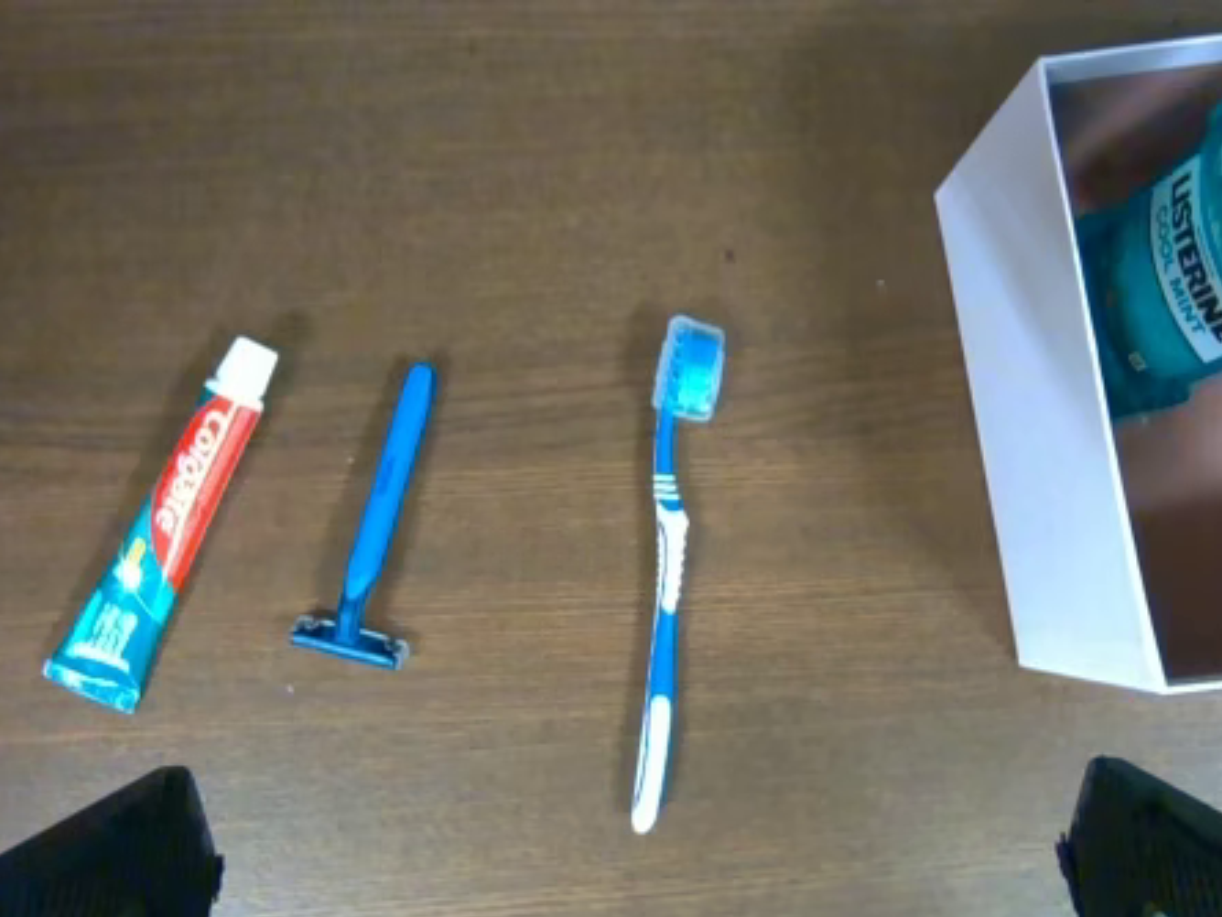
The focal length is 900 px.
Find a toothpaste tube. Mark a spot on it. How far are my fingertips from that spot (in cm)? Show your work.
Where the fingertips would meet: at (638, 812), depth: about 9.5 cm
Toothpaste tube: at (100, 663), depth: about 32.0 cm
Forward = object depth - fingertip depth = 32.0 - 9.5 = 22.5 cm
Right of the fingertips: about -19.7 cm
Down from the fingertips: about 2.6 cm
Total distance = sqrt(forward^2 + right^2 + down^2) = sqrt(22.5^2 + (-19.7)^2 + 2.6^2) = 30.0 cm
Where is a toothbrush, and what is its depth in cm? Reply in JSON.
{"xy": [690, 361], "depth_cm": 33.3}
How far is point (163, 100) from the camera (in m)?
0.36
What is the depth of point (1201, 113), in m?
0.31
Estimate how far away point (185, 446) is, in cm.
32.5
